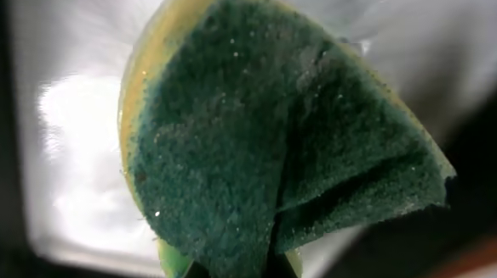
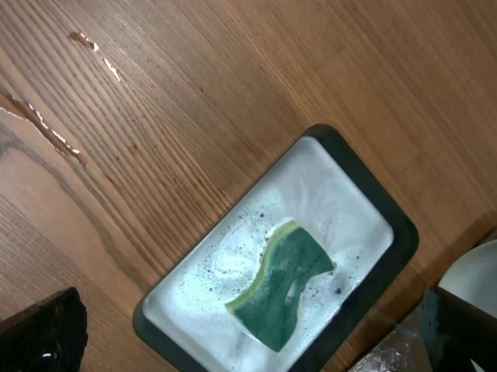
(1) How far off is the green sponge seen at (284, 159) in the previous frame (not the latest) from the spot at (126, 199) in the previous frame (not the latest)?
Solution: 11.5 cm
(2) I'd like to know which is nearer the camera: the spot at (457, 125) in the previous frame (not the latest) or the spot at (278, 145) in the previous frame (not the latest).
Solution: The spot at (278, 145) in the previous frame (not the latest)
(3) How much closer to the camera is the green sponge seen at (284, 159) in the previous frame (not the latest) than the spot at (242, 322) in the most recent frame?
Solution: 28.4 cm
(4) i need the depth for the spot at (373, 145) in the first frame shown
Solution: 7.2 cm
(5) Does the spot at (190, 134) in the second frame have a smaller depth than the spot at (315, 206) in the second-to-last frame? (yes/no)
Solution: No
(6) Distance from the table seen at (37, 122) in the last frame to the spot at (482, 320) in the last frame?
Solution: 34.9 cm
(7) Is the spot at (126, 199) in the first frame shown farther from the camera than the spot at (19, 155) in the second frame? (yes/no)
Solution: No
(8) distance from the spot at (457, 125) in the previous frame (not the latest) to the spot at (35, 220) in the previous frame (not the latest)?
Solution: 23.1 cm
